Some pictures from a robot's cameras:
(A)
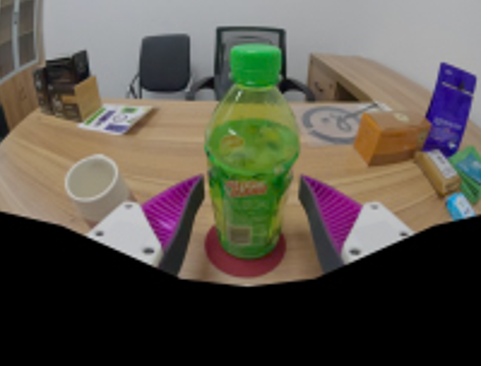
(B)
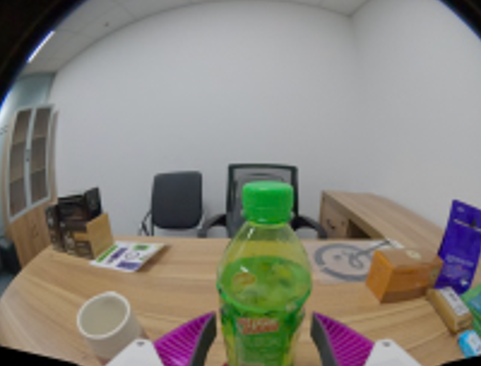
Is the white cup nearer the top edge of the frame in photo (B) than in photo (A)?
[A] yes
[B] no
[B]
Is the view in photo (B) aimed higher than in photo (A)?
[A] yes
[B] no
[A]
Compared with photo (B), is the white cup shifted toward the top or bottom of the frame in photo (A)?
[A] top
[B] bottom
[A]
